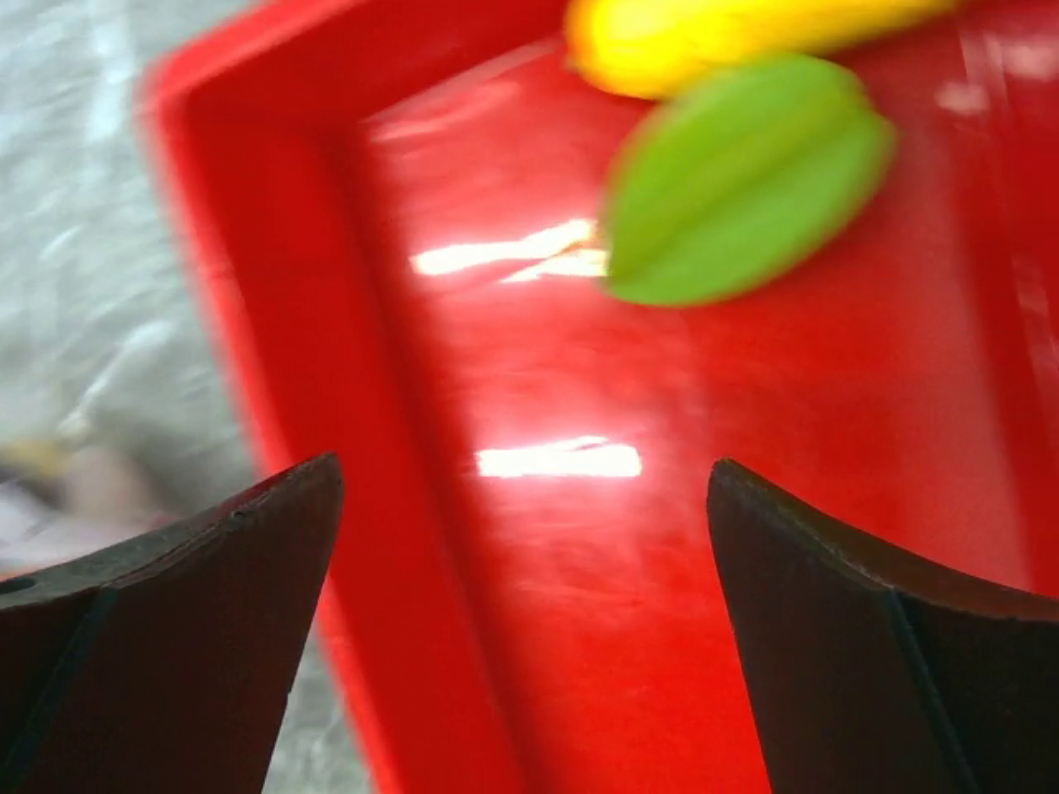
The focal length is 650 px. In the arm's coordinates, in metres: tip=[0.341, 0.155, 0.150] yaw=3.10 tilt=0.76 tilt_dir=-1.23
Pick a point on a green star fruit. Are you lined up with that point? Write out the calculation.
Green star fruit: pixel (745, 174)
Where the gripper would land if lowered straight down: (638, 385)
Error right in the picture ≈ 0.041 m
Error up in the picture ≈ 0.077 m
Picture right, in the arm's axes = (cos(yaw), sin(yaw)) = (cos(3.10), sin(3.10)) = (-0.999, 0.042)
Picture up, in the arm's axes = (-sin(yaw), cos(yaw)) = (-0.042, -0.999)
Move = error right × picture right + error up × picture up = 0.041 × (-0.999, 0.042) + 0.077 × (-0.042, -0.999) = (-0.044, -0.075) m
New position = tip + move = (0.341, 0.155) + (-0.044, -0.075) = (0.297, 0.080) m
Distance to move = √((-0.044)² + (-0.075)²) = 0.087 m
Lined up (within 0.02 m)? 0.087 ≥ 0.02, so no
